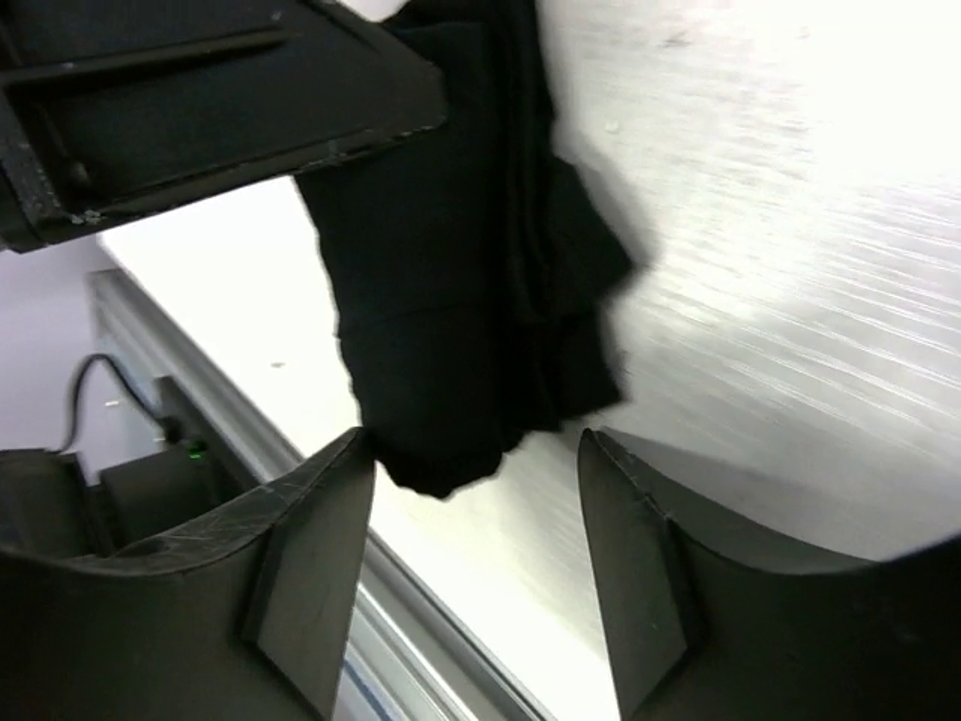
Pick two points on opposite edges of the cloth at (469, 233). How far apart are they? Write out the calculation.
Physical size ≈ 6.2 cm
Edge pixels: (332, 286), (584, 190)
Size in pixels = sqrt((584 - 332)^2 + (286 - 190)^2) = 270 px
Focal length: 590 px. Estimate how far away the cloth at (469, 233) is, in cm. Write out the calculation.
Distance = focal length * physical size / size in pixels = 590 * 6.2 / 270 = 13.5 cm
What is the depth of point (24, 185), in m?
0.09
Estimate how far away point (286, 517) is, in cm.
8.7
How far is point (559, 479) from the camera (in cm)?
16.3
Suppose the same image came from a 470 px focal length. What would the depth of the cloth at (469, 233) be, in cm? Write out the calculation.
Distance = focal length * physical size / size in pixels = 470 * 6.2 / 270 = 10.8 cm
